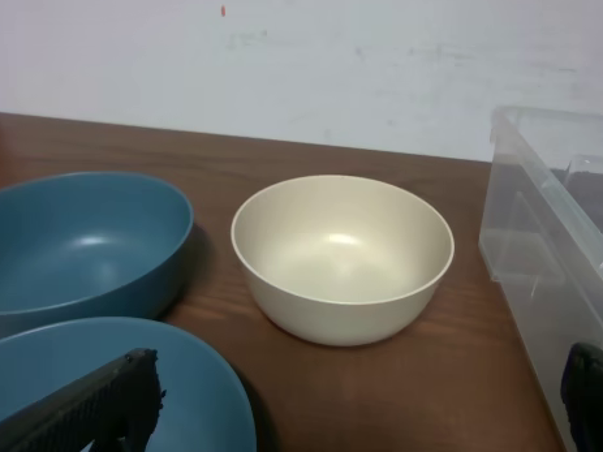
Would the cream bowl at (343,242) remain out ahead of the end effector after it moves 50 cm forward? no
In order to align with the blue dish at (56,250), should the arm translate left or right? left
Distance from the end of the fingers to the container at (598,176), please. [centimetres] 40.2
